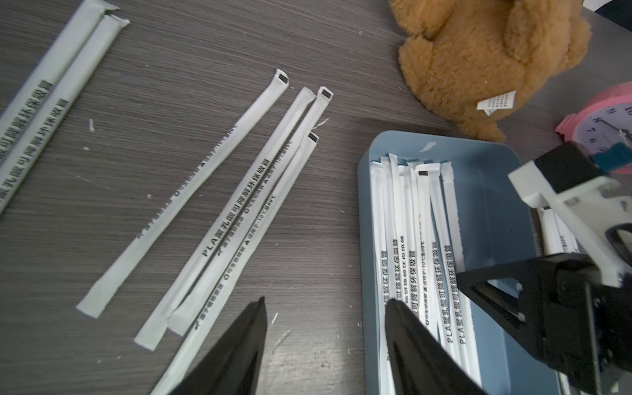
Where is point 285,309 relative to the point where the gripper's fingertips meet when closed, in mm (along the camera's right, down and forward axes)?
(-30, 44, 94)

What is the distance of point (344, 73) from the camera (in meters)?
0.246

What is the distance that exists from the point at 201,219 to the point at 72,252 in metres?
0.085

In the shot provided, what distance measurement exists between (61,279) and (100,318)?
0.036 metres

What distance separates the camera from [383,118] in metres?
0.250

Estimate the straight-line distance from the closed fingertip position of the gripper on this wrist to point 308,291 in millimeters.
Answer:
107

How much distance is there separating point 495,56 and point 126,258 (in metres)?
0.334

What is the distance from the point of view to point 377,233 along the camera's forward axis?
21.3cm

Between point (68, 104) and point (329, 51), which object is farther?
point (329, 51)

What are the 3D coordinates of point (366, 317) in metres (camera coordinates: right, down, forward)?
(0.041, 0.106, 0.198)

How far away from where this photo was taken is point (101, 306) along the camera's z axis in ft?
0.511

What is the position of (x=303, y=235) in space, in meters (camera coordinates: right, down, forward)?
(-0.016, 0.038, 0.203)

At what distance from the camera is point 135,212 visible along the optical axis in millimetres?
171

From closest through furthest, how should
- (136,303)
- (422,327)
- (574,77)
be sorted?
(422,327), (136,303), (574,77)

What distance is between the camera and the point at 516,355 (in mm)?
223

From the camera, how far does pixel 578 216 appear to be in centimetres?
15.0

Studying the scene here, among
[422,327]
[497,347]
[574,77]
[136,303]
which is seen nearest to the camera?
[422,327]

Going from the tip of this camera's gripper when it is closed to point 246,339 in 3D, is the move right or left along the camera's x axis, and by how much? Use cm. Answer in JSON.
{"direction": "left", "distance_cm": 2.6}

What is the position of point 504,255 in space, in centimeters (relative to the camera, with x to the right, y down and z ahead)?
(19.9, 6.5, 24.0)

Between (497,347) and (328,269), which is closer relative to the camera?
(328,269)

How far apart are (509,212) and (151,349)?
34.6 centimetres

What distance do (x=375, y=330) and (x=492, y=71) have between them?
0.233m

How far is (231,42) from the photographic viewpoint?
0.707 feet

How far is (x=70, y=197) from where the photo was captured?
0.161m

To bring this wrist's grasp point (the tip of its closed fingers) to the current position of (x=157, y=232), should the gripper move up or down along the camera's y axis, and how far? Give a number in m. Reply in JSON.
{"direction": "up", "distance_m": 0.020}

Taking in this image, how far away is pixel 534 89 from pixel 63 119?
1.274ft
